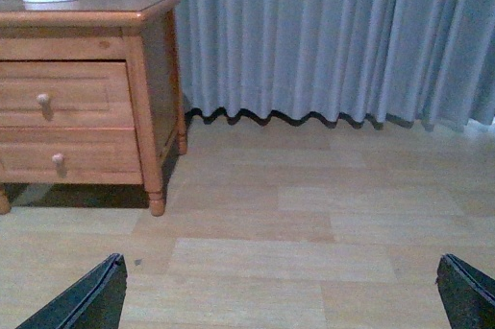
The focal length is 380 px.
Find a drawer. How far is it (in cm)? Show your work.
Pixel: (5, 94)
Edges: (41, 62), (41, 126)
Apparent span = 126 - 62 = 64 px
Real span ~ 13.4 cm
Distance = focal length * real span / apparent span = 380 * 13.4 / 64 = 79.6 cm
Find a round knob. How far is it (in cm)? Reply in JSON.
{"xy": [43, 99], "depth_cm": 80.2}
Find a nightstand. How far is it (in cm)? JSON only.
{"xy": [61, 92], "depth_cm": 80.0}
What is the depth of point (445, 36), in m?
1.122
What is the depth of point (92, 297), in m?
0.082
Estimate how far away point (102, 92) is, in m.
0.798
